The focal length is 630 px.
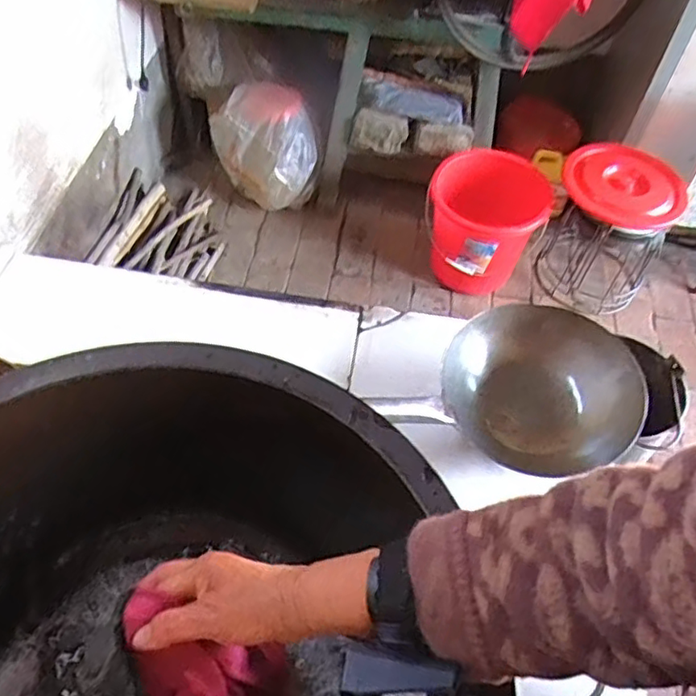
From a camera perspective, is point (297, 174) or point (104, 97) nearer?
point (104, 97)

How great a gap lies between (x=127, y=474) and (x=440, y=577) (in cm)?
39.3

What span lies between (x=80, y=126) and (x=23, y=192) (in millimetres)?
246

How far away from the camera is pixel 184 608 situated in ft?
1.350

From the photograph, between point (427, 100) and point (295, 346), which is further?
point (427, 100)

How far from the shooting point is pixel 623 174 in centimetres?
145.1

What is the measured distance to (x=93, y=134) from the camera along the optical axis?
4.614 feet

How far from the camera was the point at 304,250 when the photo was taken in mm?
1675

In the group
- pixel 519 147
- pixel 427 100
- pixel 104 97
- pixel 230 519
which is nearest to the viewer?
pixel 230 519

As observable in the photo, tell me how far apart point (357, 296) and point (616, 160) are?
697 mm

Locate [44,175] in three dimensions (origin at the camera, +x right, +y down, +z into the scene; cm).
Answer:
(-59.6, -34.0, 123.6)

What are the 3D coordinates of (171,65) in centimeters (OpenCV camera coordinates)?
(-47.6, -76.0, 169.2)

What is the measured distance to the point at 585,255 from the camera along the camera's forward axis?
165.1 cm

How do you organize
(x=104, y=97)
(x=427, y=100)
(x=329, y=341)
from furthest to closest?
(x=427, y=100), (x=104, y=97), (x=329, y=341)

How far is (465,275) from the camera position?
1591 mm

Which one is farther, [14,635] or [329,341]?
[329,341]

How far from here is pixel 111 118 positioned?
1469 millimetres

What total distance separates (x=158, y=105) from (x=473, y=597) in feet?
5.276

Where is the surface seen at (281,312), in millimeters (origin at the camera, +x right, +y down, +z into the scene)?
(-81, -43, 769)

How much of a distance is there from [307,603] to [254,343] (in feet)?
1.372

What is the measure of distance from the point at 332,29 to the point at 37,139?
71.8 cm

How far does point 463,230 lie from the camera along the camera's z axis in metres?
1.485

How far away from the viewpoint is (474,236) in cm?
147.7
